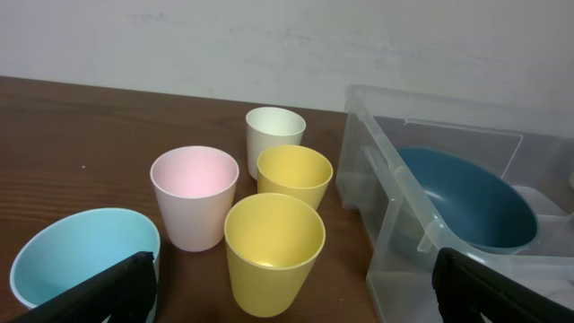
If you had to point to where the blue cup at (489, 216) is, would you point left or right of centre?
(1) left
(2) right
2

Splitting the photo into two halves along a vertical line through the gripper, is the blue cup at (489, 216) missing from the left or right part?
(1) left
(2) right
1

